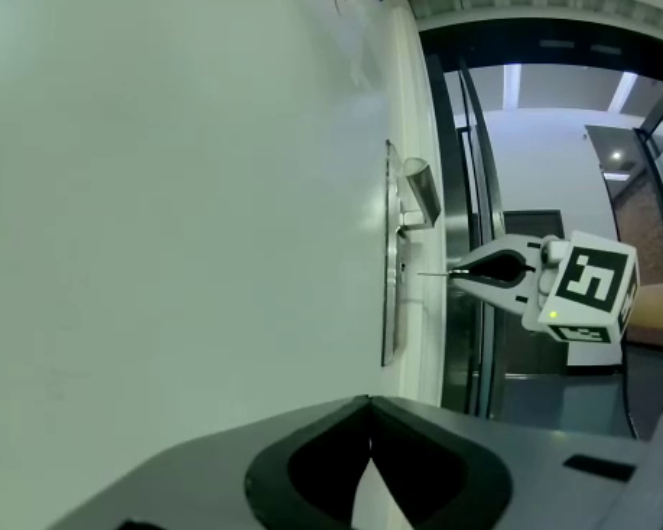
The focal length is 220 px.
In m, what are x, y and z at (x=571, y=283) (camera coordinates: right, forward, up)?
(0.204, 0.121, -0.012)

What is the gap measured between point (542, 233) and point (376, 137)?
3495mm

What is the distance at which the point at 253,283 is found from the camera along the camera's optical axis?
0.118 m

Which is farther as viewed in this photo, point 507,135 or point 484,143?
point 507,135

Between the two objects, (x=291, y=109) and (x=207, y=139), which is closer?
(x=207, y=139)

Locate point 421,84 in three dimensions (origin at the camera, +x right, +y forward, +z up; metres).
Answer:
(0.217, 0.466, 0.491)

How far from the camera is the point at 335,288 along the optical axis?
0.184 metres

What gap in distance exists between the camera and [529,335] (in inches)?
83.05

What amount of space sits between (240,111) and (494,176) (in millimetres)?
785

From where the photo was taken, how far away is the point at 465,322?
1.708ft

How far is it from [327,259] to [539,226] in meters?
3.644

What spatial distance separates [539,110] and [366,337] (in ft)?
16.554

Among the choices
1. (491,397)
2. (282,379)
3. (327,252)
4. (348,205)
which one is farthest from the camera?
(491,397)

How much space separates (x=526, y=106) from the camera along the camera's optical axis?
2.483 metres

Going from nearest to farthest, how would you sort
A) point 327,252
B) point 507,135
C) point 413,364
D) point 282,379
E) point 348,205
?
1. point 282,379
2. point 327,252
3. point 348,205
4. point 413,364
5. point 507,135

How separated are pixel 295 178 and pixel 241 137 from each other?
0.150 feet

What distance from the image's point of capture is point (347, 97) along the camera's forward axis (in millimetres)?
217

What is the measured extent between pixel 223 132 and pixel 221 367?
119mm

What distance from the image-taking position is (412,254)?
342 millimetres

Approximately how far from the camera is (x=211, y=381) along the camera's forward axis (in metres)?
0.091

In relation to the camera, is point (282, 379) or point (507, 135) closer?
point (282, 379)

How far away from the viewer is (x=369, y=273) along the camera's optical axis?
238mm

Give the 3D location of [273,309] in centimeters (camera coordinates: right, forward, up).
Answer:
(-3.5, 12.9, -2.6)
